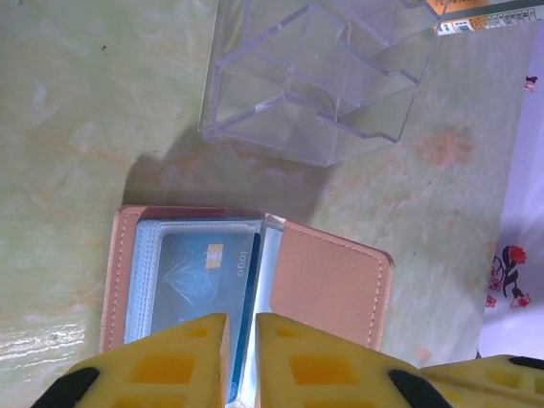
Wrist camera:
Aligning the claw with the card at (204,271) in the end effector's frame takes 2 cm left and 4 cm down.
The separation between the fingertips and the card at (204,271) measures 7 cm.
